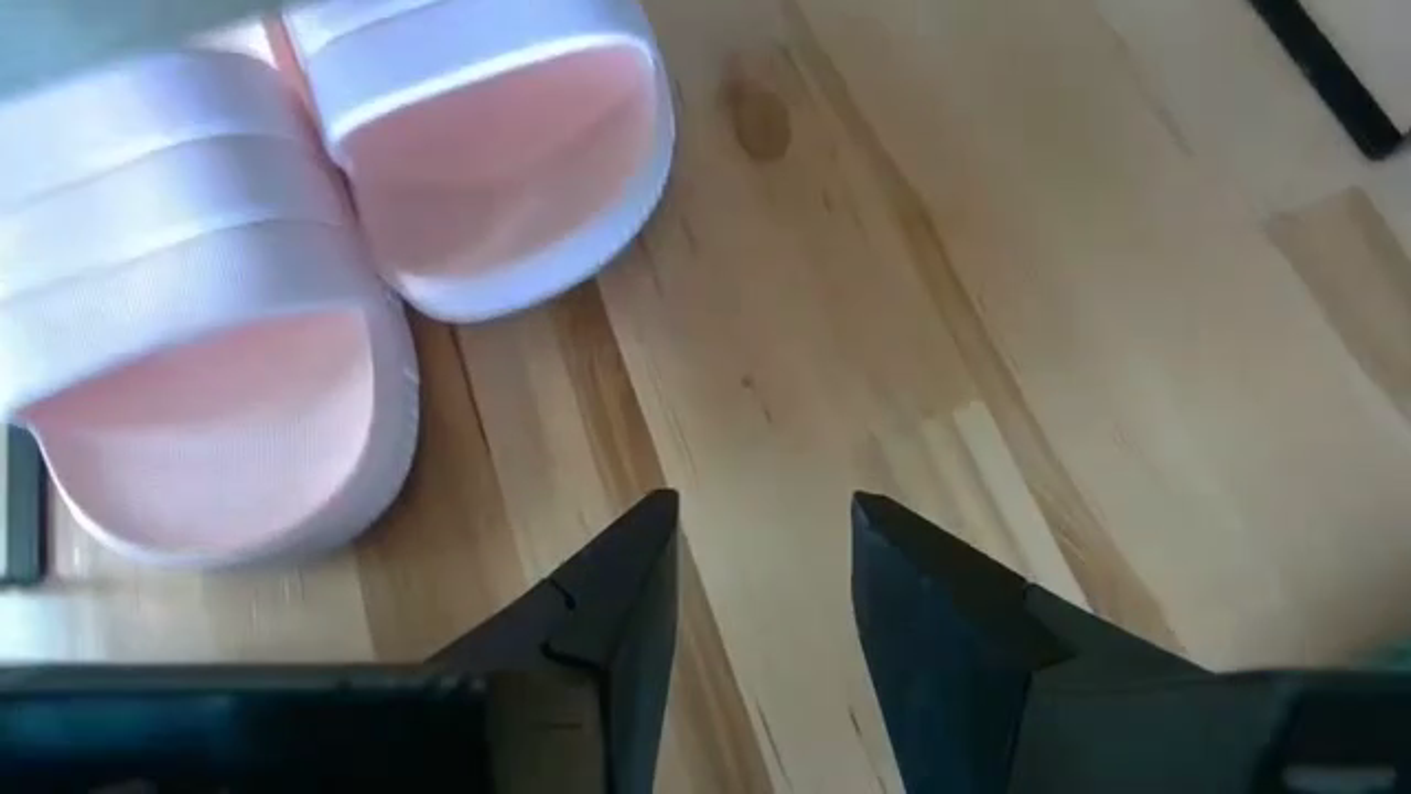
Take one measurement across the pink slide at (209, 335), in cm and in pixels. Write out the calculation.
Real size ~ 12.7 cm
Opposite edges: (209, 51), (209, 565)
Size in the image = 565 - 51 = 514 px
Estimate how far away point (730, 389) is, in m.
0.204
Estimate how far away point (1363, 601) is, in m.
0.172
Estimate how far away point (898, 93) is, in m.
0.230
